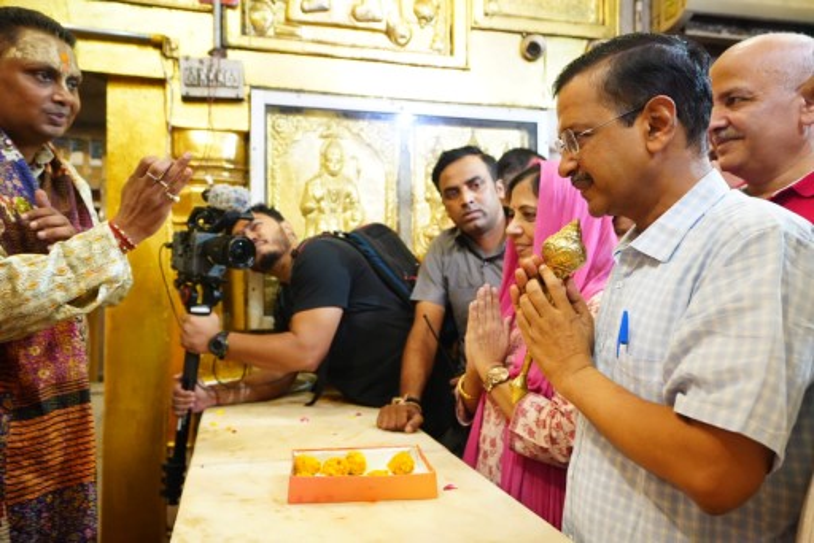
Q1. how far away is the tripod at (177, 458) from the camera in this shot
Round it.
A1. 2.39m.

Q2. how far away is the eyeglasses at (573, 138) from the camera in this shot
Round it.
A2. 1.47m.

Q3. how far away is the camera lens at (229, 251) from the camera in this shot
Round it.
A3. 2.29m.

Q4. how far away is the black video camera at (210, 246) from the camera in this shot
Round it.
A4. 2.33m.

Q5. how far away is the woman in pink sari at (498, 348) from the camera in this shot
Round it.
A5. 1.99m.

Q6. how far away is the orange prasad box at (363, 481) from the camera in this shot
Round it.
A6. 1.64m.

